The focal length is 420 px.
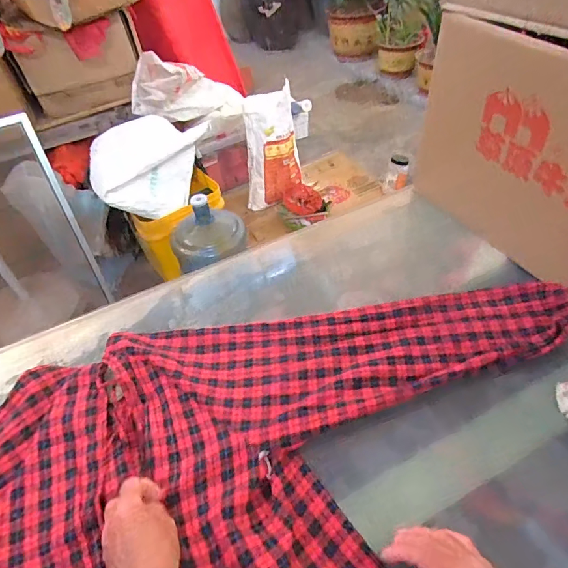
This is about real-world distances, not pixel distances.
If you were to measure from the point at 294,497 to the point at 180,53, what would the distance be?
2.404 metres

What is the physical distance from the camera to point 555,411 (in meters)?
0.494

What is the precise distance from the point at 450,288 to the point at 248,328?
32.5 centimetres

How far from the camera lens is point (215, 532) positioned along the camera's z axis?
40.9 centimetres

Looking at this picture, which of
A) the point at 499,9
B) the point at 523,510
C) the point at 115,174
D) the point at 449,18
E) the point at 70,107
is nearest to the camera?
the point at 523,510

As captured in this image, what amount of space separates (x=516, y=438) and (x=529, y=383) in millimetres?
74

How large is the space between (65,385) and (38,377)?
35mm

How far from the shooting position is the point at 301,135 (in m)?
2.636

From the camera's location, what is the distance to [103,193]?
1414mm

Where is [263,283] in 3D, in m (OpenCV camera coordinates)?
(-0.033, -0.001, 0.678)

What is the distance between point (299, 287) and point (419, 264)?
198 millimetres

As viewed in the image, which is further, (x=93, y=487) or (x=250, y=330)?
(x=250, y=330)

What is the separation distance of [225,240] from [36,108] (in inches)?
41.98

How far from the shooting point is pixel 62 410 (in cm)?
54.1

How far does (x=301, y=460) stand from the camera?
47.1 cm

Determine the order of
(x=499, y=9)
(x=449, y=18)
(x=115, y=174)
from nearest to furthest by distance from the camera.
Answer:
(x=499, y=9) → (x=449, y=18) → (x=115, y=174)

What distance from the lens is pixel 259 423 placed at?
1.615ft

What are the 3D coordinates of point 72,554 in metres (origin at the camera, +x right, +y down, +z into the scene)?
(-0.219, 0.281, 0.432)

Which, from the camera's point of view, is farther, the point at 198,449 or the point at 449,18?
the point at 449,18

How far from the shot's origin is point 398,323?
0.587 metres

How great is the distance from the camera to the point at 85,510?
17.83 inches

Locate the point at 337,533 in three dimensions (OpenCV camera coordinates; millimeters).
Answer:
(53, 251, 420)

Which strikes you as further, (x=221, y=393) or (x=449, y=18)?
(x=449, y=18)
